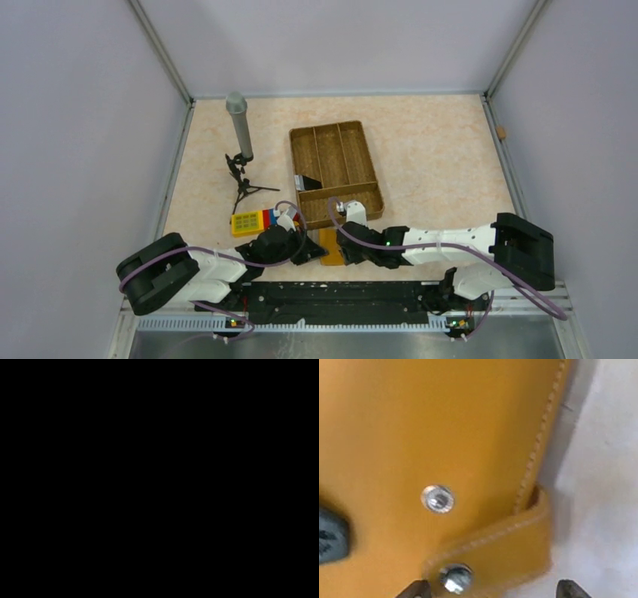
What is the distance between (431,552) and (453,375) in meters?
0.053

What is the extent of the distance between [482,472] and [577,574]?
0.047 m

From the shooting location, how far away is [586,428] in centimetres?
15.5

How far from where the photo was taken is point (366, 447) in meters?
0.145

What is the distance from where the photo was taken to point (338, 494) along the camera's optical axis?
0.149 metres

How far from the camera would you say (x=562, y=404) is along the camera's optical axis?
0.156 metres

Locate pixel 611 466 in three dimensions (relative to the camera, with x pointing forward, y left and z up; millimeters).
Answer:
(154, -40, 3)

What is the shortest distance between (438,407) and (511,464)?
0.085ft

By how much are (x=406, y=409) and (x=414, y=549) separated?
0.138ft

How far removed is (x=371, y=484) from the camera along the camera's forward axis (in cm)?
14.8

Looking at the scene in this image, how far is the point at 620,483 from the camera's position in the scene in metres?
0.154

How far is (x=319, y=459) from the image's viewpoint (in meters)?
0.145

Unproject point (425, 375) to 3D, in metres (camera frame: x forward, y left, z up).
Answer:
(0.139, 0.014, 0.027)

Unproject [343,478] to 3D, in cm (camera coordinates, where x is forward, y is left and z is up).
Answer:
(14.7, 3.8, 0.0)

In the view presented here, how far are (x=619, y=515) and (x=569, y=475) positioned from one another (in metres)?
0.020

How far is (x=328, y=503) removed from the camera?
149 millimetres

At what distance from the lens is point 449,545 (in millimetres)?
153

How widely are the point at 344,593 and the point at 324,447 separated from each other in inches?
1.83
